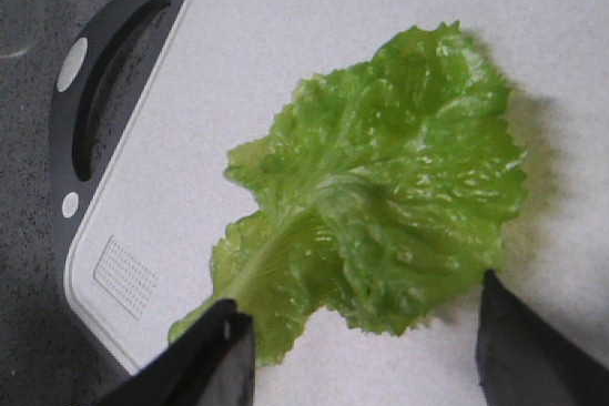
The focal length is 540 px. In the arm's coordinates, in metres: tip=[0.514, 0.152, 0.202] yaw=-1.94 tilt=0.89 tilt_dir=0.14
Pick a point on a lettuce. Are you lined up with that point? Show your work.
Lettuce: pixel (385, 176)
Going straight down, the gripper lands at: (478, 356)
Gap right in the image ≈ -0.017 m
Gap up in the image ≈ 0.056 m
Image right, in the arm's axes = (cos(yaw), sin(yaw)) = (cos(-1.94), sin(-1.94)) = (-0.361, -0.933)
Image up, in the arm's axes = (-sin(yaw), cos(yaw)) = (0.933, -0.361)
Move = gap right · image right + gap up · image up = -0.017 · (-0.361, -0.933) + 0.056 · (0.933, -0.361) = (0.058, -0.004) m
Target = tip + move = (0.514, 0.152) + (0.058, -0.004) = (0.572, 0.148) m
Distance to move = √(0.058² + (-0.004)²) = 0.058 m
Lined up (within 0.02 m)? 0.058 ≥ 0.02, so no
